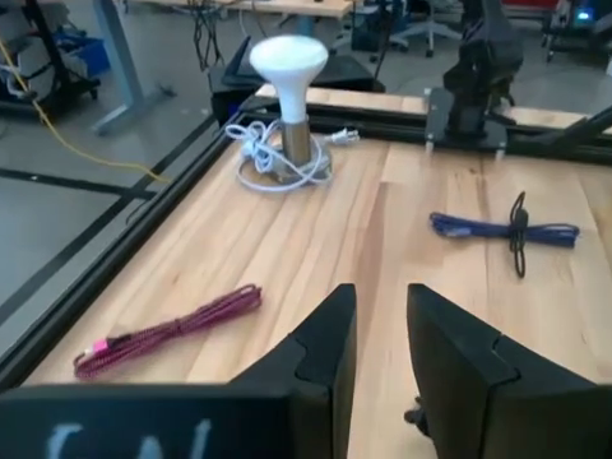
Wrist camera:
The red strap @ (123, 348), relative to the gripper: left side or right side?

The answer is left.

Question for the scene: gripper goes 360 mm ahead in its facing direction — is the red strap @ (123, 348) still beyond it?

no

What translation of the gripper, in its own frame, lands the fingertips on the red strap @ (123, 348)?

Move the gripper 202 mm left, 158 mm down and 199 mm forward.

